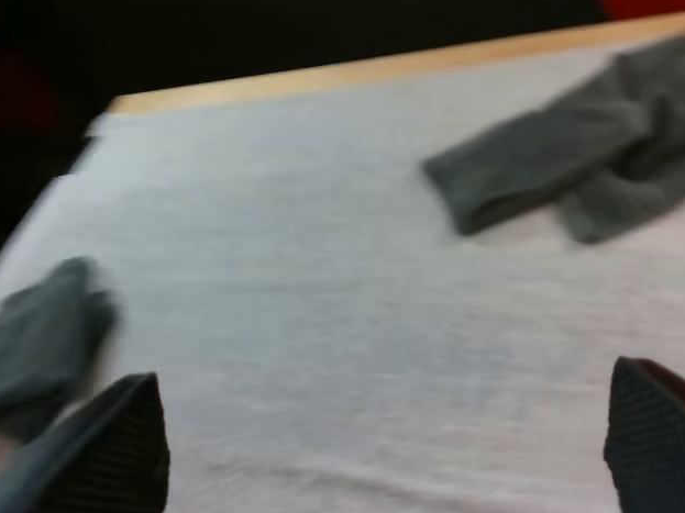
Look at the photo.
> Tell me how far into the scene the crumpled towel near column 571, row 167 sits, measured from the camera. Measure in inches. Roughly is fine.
About 20 in
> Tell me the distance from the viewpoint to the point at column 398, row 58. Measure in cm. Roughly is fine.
About 75 cm
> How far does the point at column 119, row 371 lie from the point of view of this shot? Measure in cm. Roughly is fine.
About 62 cm
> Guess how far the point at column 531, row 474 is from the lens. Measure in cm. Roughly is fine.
About 41 cm
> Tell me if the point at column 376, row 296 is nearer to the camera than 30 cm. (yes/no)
No
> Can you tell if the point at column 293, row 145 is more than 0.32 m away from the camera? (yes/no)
Yes
